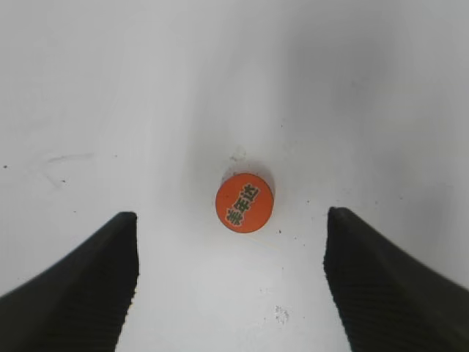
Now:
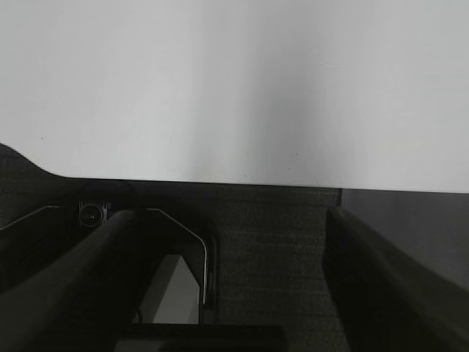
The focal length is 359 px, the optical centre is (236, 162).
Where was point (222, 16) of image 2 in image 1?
out of view
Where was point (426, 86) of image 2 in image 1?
out of view
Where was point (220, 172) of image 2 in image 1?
out of view
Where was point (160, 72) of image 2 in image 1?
out of view
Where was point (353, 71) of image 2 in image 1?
out of view
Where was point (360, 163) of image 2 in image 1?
out of view
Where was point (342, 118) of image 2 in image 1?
out of view
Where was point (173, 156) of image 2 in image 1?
out of view
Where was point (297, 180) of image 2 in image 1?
out of view
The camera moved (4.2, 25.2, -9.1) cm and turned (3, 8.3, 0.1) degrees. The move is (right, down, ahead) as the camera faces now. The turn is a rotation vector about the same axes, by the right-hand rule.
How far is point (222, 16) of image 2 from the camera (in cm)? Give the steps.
In image 1: out of view, so can't triangulate
Estimated depth: about 26.5 cm
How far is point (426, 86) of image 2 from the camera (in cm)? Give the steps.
In image 1: out of view, so can't triangulate
Estimated depth: about 26.5 cm
